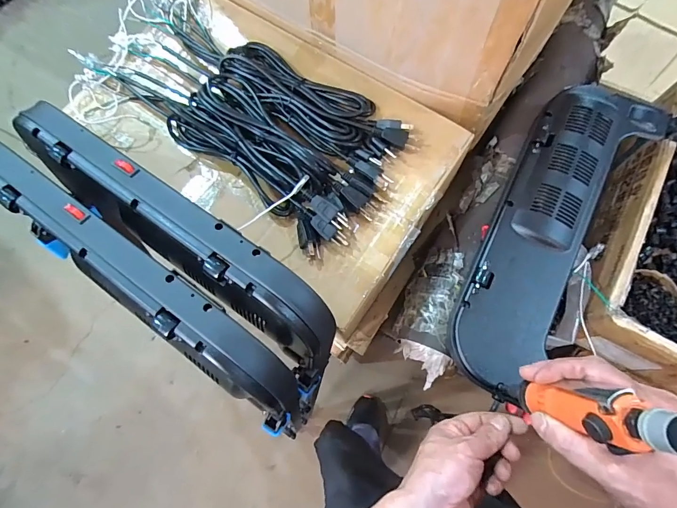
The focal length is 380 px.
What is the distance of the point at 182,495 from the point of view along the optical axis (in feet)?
4.128

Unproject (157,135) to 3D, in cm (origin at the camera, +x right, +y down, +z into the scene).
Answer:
(-26.8, -17.5, 55.4)

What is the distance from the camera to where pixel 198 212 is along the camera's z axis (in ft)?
1.304

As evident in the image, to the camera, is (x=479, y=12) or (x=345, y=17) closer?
(x=479, y=12)

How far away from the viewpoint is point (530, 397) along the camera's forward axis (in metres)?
0.356

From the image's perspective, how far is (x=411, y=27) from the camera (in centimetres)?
46.6

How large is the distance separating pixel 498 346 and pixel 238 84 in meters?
0.511

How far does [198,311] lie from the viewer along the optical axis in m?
0.361

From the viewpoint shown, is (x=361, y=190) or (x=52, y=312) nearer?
(x=361, y=190)

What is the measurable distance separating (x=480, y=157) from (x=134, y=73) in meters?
0.564

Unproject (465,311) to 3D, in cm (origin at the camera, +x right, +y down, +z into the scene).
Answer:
(16.6, 7.5, 49.0)

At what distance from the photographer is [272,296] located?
14.46 inches

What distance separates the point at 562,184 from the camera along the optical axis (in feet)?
1.710

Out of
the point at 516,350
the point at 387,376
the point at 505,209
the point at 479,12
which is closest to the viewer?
the point at 479,12

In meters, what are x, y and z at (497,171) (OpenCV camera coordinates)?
(0.251, -0.130, 0.593)

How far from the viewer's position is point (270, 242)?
1.626ft

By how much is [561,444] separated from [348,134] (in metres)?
0.419

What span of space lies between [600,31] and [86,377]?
1.799 metres

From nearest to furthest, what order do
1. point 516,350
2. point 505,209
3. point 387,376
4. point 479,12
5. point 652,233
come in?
point 479,12
point 516,350
point 505,209
point 652,233
point 387,376

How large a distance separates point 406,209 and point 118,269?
0.349 metres

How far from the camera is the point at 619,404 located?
26.2cm

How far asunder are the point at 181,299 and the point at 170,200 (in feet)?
0.364

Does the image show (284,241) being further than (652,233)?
No
